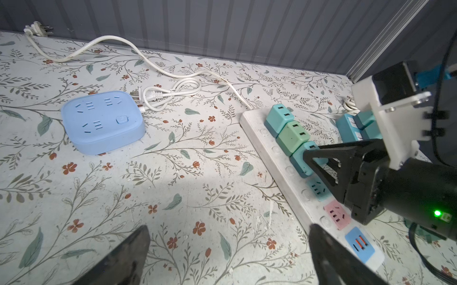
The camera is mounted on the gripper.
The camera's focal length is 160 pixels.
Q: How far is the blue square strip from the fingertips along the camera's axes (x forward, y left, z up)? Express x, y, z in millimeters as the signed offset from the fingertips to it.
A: (149, 191, 82)
